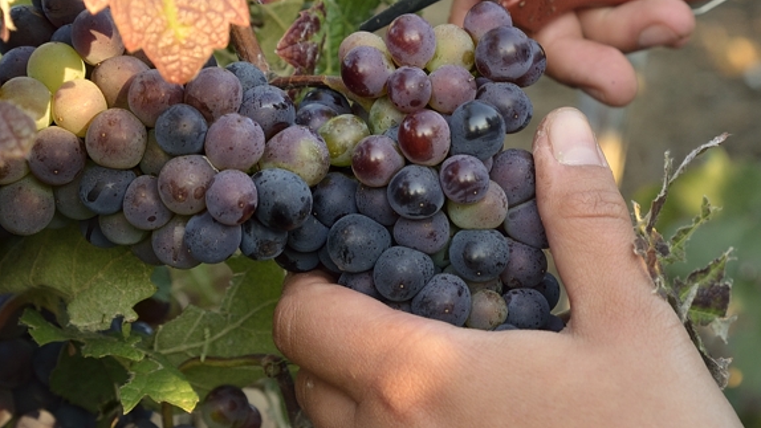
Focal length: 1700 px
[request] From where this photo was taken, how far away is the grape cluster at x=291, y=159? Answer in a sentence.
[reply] The camera is 44.7 cm from the grape cluster at x=291, y=159.
